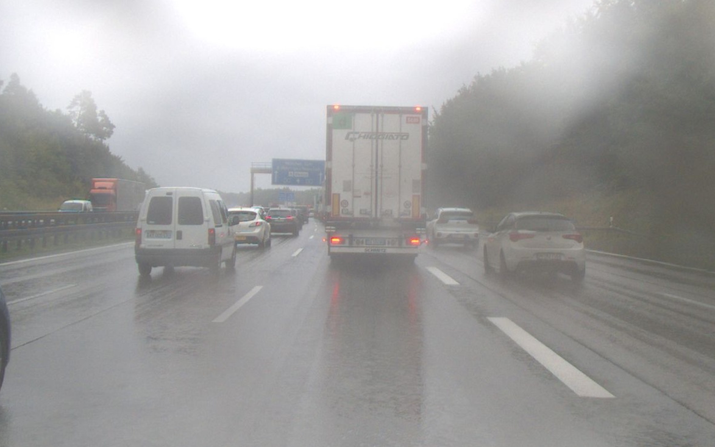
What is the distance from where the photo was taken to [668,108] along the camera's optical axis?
185ft

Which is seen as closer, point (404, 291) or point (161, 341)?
point (161, 341)

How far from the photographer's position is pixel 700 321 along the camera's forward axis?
13837mm

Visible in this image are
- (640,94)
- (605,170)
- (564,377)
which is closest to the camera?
(564,377)

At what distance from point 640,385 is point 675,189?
5268cm

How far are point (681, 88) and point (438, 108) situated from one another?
121ft

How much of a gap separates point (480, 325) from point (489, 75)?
5962mm

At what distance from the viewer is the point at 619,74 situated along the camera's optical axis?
6854 centimetres

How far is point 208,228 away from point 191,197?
74 cm

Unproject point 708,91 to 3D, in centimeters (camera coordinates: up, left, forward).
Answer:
(775, -2170, 6009)

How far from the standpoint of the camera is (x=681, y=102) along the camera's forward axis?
186 ft

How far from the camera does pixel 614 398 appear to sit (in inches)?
324

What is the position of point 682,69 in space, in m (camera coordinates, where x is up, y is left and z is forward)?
(8.75, -19.31, 57.80)

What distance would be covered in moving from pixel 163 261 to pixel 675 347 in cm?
1339

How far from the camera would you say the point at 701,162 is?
58.3m

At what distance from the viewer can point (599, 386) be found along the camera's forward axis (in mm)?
8622

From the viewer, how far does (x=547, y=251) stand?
1988 cm

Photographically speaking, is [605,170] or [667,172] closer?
[667,172]

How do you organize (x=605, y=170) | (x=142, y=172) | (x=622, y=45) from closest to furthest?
(x=142, y=172)
(x=622, y=45)
(x=605, y=170)

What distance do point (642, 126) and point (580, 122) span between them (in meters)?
22.1

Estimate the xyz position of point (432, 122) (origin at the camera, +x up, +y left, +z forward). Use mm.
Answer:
(2444, -1901, 24907)

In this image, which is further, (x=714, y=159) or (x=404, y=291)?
(x=714, y=159)

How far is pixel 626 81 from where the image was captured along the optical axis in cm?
6756
